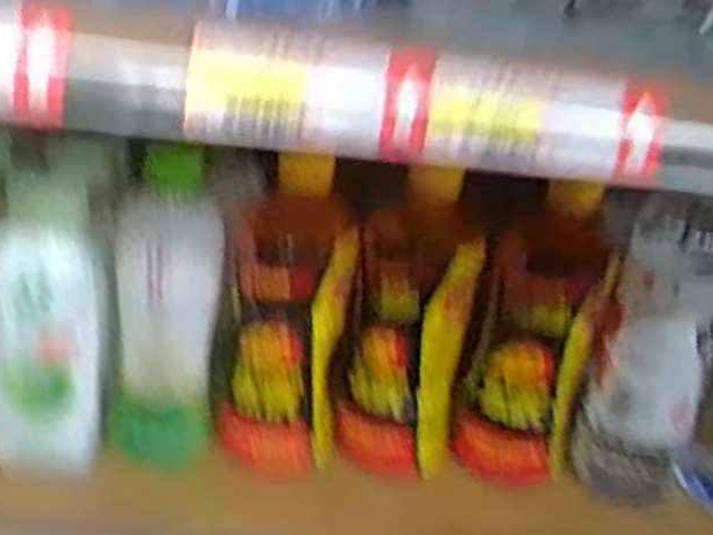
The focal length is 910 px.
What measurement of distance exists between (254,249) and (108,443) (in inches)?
5.71

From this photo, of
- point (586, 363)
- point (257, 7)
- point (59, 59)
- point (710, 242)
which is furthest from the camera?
point (586, 363)

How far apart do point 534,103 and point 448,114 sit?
1.34 inches

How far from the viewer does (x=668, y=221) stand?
477 millimetres

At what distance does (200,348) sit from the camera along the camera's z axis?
50.6 centimetres

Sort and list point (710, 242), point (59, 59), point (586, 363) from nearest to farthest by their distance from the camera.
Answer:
point (59, 59) < point (710, 242) < point (586, 363)

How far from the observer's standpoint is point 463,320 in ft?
1.692

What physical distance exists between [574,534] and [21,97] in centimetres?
38.2

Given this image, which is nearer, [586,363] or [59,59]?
[59,59]

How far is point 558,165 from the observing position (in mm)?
361

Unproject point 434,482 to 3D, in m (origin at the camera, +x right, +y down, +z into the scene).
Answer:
(0.049, 0.135, 0.569)

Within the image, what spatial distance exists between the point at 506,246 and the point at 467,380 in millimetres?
90

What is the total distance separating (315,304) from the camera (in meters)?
0.498

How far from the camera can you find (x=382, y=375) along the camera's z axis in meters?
0.530

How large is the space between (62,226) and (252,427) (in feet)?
0.521

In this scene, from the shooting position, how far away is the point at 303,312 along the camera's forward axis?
19.62 inches

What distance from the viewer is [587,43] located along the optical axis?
0.422 metres

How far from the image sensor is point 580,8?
1.361ft

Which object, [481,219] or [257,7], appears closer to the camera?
[257,7]

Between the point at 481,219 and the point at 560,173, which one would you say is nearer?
the point at 560,173

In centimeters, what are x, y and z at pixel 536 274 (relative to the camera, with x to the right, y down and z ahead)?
(9.9, 0.4, 49.9)

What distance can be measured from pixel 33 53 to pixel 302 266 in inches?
7.44

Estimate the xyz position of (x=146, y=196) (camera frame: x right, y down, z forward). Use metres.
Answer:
(-0.109, -0.037, 0.471)
